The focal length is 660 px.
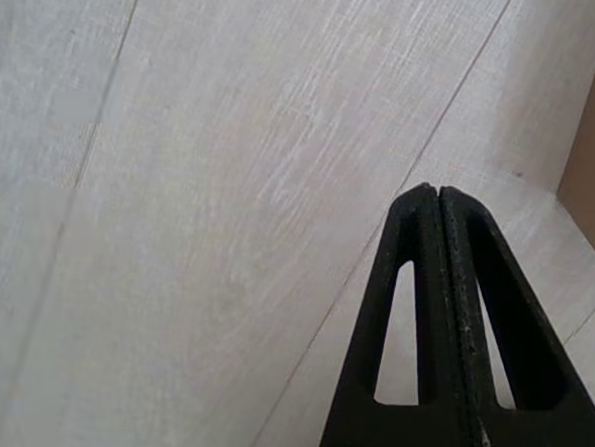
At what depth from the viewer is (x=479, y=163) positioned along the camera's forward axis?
16.88 inches

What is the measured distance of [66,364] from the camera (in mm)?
535

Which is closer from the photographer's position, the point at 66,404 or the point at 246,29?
the point at 246,29

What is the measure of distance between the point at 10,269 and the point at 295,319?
0.670 feet

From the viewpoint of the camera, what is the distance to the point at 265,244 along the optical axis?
47.0cm

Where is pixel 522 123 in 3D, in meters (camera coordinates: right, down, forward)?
(0.146, -0.065, 0.412)

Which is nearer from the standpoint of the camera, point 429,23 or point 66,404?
point 429,23

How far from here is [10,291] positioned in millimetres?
501

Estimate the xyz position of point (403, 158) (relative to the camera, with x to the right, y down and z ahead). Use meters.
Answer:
(0.070, -0.043, 0.430)

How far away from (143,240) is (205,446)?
0.698 ft

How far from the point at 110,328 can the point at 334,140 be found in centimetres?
22.9

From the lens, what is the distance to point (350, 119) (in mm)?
418

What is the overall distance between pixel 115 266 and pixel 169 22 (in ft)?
0.596

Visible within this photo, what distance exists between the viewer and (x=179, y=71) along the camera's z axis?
40.8 cm

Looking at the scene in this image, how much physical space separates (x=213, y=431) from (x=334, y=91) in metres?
0.319

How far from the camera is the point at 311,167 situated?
43.7 cm

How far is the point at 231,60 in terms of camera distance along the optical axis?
402 mm

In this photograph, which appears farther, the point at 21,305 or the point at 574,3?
the point at 21,305

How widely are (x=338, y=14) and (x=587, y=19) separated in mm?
148

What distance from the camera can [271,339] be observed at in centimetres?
51.7

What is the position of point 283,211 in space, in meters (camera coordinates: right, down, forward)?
(-0.009, -0.008, 0.455)
